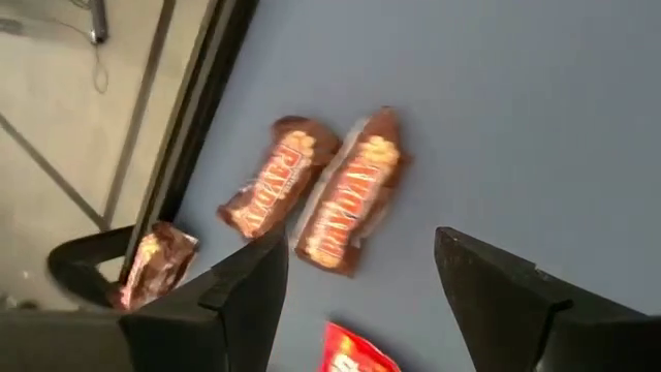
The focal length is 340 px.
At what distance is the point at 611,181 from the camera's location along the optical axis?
14.3 cm

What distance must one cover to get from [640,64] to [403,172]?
10.6 cm

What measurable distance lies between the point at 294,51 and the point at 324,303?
15.7 centimetres

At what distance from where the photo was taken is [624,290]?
0.480 feet

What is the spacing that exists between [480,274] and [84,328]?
0.08 meters

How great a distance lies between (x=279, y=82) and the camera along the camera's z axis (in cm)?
20.6

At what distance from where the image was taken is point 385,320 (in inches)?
7.77

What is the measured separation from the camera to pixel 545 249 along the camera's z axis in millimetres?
157

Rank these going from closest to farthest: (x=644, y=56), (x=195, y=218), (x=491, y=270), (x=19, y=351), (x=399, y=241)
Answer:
(x=19, y=351)
(x=491, y=270)
(x=644, y=56)
(x=399, y=241)
(x=195, y=218)

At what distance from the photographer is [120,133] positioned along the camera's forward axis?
1563 millimetres

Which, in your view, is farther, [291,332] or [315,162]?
[291,332]

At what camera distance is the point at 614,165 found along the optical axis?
14.2 centimetres

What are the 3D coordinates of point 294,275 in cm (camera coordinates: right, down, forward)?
(-2.5, 5.7, 22.1)

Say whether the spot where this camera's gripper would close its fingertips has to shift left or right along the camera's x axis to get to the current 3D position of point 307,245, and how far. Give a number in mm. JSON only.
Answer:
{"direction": "left", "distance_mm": 24}

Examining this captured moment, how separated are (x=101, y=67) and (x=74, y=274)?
1.67 metres

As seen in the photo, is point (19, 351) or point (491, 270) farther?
point (491, 270)

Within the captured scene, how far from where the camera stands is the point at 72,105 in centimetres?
169.9

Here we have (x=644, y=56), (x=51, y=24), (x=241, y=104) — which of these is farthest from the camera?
(x=51, y=24)

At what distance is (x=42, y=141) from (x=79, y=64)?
1.884 ft

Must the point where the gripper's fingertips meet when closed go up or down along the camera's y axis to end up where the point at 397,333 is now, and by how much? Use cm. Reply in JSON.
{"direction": "down", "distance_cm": 6.5}

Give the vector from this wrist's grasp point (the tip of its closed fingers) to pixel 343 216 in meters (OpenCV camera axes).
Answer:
(-0.005, -0.005, 0.062)

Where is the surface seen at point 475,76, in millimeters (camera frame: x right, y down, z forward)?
(68, -54, 160)

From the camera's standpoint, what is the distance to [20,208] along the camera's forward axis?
6.856 ft

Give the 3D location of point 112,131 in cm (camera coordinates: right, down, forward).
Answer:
(-105.7, -27.5, 158.9)

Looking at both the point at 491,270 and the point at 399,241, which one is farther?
the point at 399,241

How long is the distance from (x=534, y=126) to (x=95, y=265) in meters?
0.35

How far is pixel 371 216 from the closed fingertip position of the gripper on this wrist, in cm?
6.3
